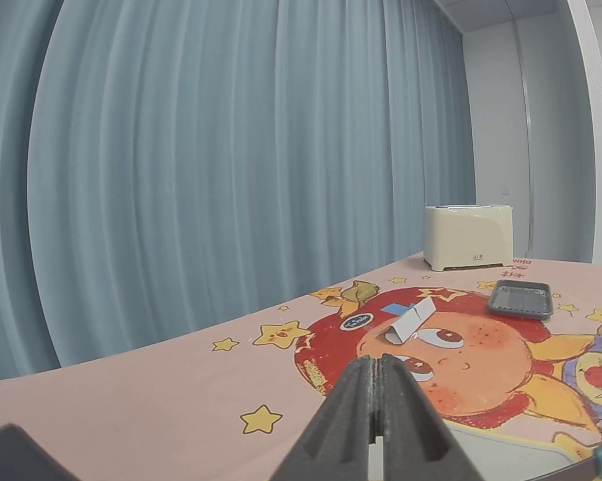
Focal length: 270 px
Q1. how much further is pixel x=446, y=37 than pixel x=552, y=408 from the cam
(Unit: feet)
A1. 5.9

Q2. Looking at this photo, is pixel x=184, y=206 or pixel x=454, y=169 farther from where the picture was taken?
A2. pixel x=454, y=169

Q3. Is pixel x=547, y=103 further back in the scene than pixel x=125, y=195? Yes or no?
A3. Yes.

